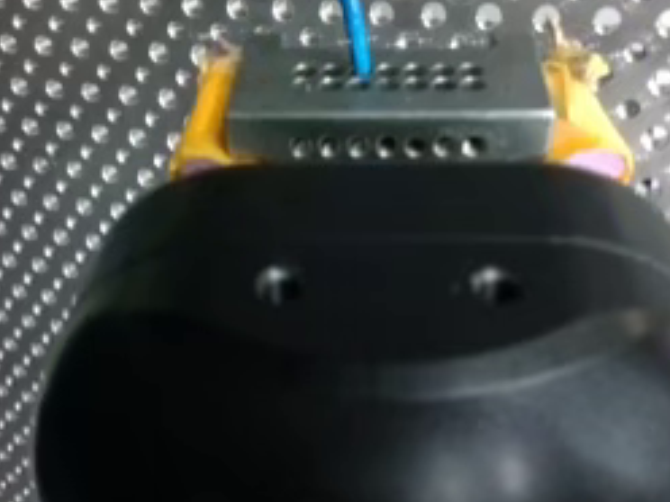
- What's the depth to the connector @ (382,125), in centimeters? A rough figure will do.
= 11
- Is point (587,260) nearer the camera than point (158,68) is?
= Yes.
- Depth reading at point (44,338), in centimeters? A rough figure will do.
= 47
- How far is point (158,68) away from the connector @ (382,125), in centimeters? A rough figure will do.
= 26
